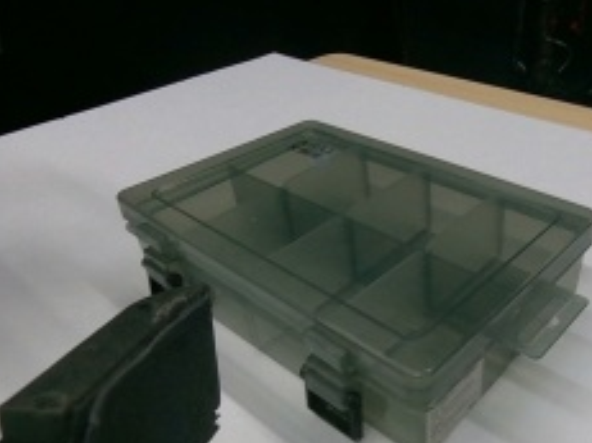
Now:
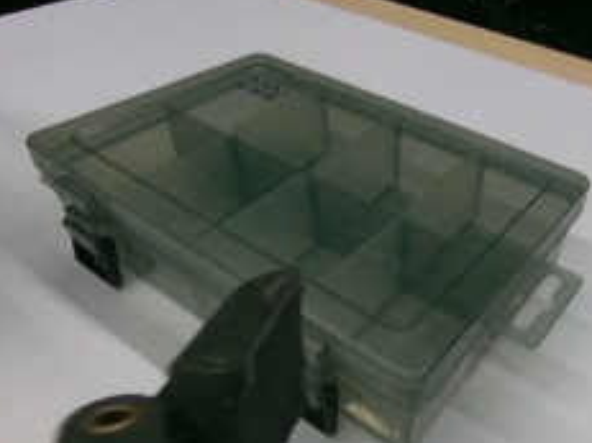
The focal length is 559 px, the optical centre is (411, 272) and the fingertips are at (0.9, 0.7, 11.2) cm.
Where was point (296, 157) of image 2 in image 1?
[335, 203]
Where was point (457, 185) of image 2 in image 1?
[476, 223]
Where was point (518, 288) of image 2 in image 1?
[524, 308]
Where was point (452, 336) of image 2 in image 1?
[456, 344]
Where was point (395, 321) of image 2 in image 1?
[408, 331]
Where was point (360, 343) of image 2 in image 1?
[376, 348]
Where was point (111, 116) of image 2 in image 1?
[185, 175]
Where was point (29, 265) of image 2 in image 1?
[111, 299]
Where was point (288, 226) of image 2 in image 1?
[327, 259]
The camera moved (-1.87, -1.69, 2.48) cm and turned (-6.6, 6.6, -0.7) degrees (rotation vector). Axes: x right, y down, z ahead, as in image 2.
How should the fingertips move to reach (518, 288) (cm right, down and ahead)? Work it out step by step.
Same point in image 1: (524, 308)
Lens distortion: small
Without the rotation = (524, 308) rotated by (6.6, -6.6, 0.7) degrees = (458, 244)
Shift in x = 458 − 518 = -60 px
Pixels from centre = 458 − 411 = 47 px
Depth = (focal length × move right − pixels from centre × move ahead) ÷ shift = (559 × (-1.87) − 47 × 2.48) ÷ (-60) = (-1045.33 − 116.56) ÷ (-60) = -1161.89 ÷ (-60) = 19.4 cm
Right of the camera = (x − centre x) × depth ÷ focal length = (518 − 411) × 19.4 ÷ 559 = 3.7 cm
Down from the camera = (y − centre y) × depth ÷ focal length = (288 − 272) × 19.4 ÷ 559 = 0.6 cm
Offset = (right, down, depth) − fingertips = (3.7, 0.6, 19.4) − (0.9, 0.7, 11.2) = (2.8, -0.1, 8.2) cm
If I closed now, would that point be between the fingertips? no
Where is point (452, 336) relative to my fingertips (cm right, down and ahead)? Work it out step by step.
Same point in image 1: (456, 344)
Lens distortion: small
Without the rotation = (456, 344) rotated by (6.6, -6.6, 0.7) degrees = (391, 279)
Shift in x = 391 − 452 = -61 px
Pixels from centre = 391 − 411 = -20 px
Depth = (focal length × move right − pixels from centre × move ahead) ÷ shift = (559 × (-1.87) − (-20) × 2.48) ÷ (-61) = (-1045.33 − (-49.6)) ÷ (-61) = -995.73 ÷ (-61) = 16.3 cm
Right of the camera = (x − centre x) × depth ÷ focal length = (452 − 411) × 16.3 ÷ 559 = 1.2 cm
Down from the camera = (y − centre y) × depth ÷ focal length = (336 − 272) × 16.3 ÷ 559 = 1.9 cm
Offset = (right, down, depth) − fingertips = (1.2, 1.9, 16.3) − (0.9, 0.7, 11.2) = (0.3, 1.2, 5.1) cm
If I closed now, would that point be between the fingertips? no
